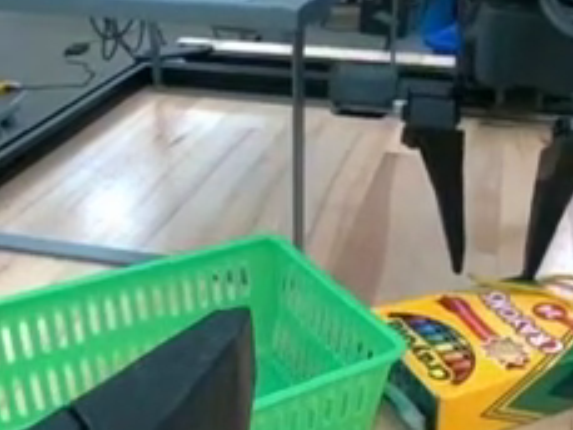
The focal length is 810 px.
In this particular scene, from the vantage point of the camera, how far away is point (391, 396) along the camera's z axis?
0.346 metres

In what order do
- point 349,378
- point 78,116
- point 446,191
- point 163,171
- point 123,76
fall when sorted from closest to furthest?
point 349,378 → point 446,191 → point 163,171 → point 78,116 → point 123,76

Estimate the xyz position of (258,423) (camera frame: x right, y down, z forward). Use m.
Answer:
(-0.009, 0.071, 0.280)

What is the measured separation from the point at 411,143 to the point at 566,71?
0.282 ft

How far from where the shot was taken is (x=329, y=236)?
509 mm

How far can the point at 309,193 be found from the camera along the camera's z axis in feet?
1.853

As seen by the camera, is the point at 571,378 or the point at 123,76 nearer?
the point at 571,378

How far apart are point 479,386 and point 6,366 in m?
0.192

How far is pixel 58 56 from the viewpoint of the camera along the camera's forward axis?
11.255 ft

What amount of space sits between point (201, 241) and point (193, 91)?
312 millimetres

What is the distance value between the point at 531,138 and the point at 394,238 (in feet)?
0.720

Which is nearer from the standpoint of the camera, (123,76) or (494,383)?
(494,383)

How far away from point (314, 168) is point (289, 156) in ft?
0.102

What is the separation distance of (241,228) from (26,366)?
0.200 metres

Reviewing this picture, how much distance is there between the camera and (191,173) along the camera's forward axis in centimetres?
60.0

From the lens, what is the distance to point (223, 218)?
1.751ft

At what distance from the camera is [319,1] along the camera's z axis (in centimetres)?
41.8

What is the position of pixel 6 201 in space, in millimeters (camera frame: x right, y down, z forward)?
(-187, -9, 563)

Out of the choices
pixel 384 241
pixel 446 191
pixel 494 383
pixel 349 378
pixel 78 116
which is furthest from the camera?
pixel 78 116

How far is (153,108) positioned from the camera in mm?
739

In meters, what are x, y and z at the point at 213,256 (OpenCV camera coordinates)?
(-0.032, 0.019, 0.372)

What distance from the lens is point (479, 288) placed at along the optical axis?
395 mm

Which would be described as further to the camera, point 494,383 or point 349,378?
point 494,383
